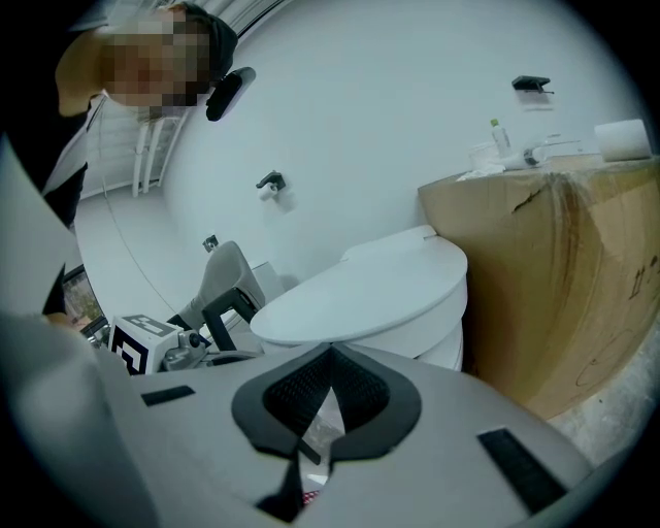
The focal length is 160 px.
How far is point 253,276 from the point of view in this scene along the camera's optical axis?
48.9cm

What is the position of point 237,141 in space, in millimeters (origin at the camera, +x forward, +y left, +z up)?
(908, 729, 961)

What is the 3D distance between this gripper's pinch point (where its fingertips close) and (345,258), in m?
0.57

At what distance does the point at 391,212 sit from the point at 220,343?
90.2 centimetres

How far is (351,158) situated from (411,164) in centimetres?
32.2

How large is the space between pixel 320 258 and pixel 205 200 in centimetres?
141.4

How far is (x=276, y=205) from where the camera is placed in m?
1.04

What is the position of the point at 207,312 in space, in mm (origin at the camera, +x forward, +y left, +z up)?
(275, 266, -103)

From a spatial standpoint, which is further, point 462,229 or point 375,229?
point 375,229

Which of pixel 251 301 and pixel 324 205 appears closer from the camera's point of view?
pixel 251 301

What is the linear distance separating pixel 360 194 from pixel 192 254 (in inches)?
100.29

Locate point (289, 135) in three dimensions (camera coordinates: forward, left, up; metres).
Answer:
(0.786, 0.263, 0.811)

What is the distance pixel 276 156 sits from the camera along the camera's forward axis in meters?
0.87

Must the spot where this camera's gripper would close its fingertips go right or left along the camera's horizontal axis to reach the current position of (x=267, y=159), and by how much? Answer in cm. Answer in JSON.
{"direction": "left", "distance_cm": 43.2}

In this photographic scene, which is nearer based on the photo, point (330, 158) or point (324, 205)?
point (330, 158)

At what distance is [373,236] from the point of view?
0.89 metres

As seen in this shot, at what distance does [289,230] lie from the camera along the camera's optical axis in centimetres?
108.6

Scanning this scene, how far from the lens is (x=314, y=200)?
3.042 ft

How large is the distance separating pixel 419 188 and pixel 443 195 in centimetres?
43.5

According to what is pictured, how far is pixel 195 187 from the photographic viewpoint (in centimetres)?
128.7

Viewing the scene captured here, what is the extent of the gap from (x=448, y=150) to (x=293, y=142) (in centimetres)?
87.0

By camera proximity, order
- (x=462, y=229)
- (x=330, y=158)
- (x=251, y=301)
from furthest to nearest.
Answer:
(x=330, y=158) > (x=251, y=301) > (x=462, y=229)

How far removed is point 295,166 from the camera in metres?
0.87

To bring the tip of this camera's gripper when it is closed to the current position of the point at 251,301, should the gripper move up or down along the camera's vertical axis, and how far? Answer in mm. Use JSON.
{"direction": "down", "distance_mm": 49}

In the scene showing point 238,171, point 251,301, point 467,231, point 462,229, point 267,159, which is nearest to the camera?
point 467,231

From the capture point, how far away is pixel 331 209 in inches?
36.01

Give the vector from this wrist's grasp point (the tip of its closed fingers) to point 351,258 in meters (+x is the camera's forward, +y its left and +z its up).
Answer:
(0.541, -0.090, 0.081)
